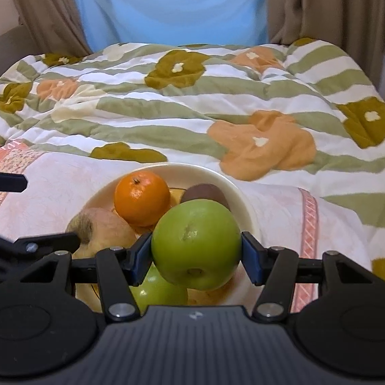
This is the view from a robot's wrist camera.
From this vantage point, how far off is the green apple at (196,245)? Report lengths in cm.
Roughly 11.4 centimeters from the viewpoint.
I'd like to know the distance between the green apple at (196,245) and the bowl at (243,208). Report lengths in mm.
My estimate is 139 millimeters.
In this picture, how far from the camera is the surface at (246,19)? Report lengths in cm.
It's 110.9 centimeters away.
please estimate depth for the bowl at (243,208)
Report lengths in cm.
The bowl at (243,208) sits about 24.4 centimeters away.
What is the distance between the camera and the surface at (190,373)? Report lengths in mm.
40 millimeters.
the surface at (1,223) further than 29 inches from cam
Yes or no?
no
